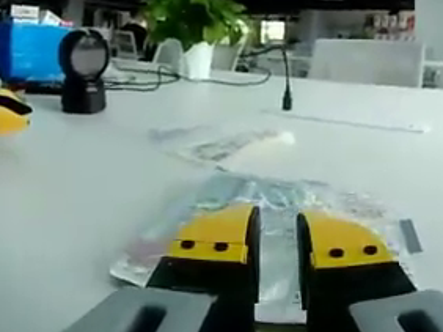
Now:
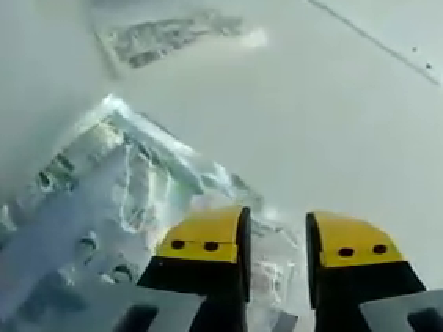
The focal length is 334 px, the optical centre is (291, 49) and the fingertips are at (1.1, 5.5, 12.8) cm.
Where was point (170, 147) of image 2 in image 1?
[285, 191]
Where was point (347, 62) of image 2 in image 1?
[354, 141]
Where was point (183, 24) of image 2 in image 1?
[232, 139]
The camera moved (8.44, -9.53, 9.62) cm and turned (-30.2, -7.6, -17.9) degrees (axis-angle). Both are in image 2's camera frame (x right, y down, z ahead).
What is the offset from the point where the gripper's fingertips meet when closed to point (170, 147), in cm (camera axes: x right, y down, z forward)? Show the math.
Match in image 1: (285, 191)
Lens distortion: large, but it mostly cancels out here
Corrected for the turn = (285, 191) rotated by (30.2, 7.6, 17.9) degrees = (315, 8)
Parallax in x = 315 - 170 = 145 px
Pixels from centre = 315 - 291 = 24 px
Depth = (focal length · move right - pixels from centre · move ahead) / parallax = (334 · 8.44 - 24 · 9.62) / 145 = (2818.96 - 230.88) / 145 = 2588.08 / 145 = 17.8 cm
Right of the camera ≈ -7.0 cm
Down from the camera ≈ 5.7 cm
From the fingertips = (right, down, depth) - fingertips = (-7.0, 5.7, 17.8) - (1.1, 5.5, 12.8) = (-8.1, 0.2, 5.0) cm
Between the fingers? no
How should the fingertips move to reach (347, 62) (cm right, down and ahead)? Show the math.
Match in image 1: (354, 141)
Lens distortion: small
Corrected for the turn = (354, 141) rotated by (30.2, 7.6, 17.9) degrees = (396, -14)
Parallax in y = -14 - 62 = -76 px
Pixels from centre = -14 - 49 = -63 px
Depth = (focal length · move down - pixels from centre · move ahead) / parallax = (334 · (-9.53) - (-63) · 9.62) / (-76) = (-3183.02 - (-606.06)) / (-76) = -2576.96 / (-76) = 33.9 cm
Right of the camera = (x - centre x) · depth / focal length = (347 - 291) · 33.9 / 334 = 5.7 cm
Down from the camera = (y - centre y) · depth / focal length = (62 - 49) · 33.9 / 334 = 1.3 cm
From the fingertips = (right, down, depth) - fingertips = (5.7, 1.3, 33.9) - (1.1, 5.5, 12.8) = (4.6, -4.2, 21.1) cm
Between the fingers? no
